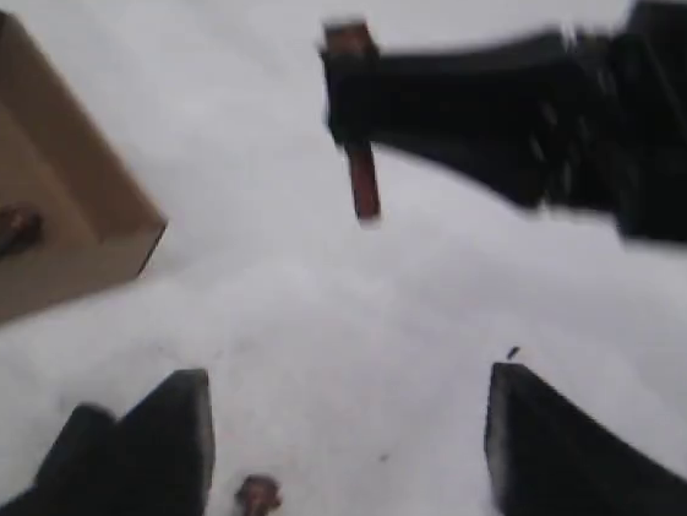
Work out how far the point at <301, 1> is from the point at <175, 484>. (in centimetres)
67.0 cm
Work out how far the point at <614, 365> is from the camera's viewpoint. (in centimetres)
60.3 cm
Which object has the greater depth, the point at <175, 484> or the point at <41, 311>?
The point at <41, 311>
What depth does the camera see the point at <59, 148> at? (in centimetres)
35.8 cm
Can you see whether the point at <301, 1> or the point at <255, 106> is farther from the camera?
The point at <301, 1>
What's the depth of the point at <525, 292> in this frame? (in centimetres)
62.0 cm
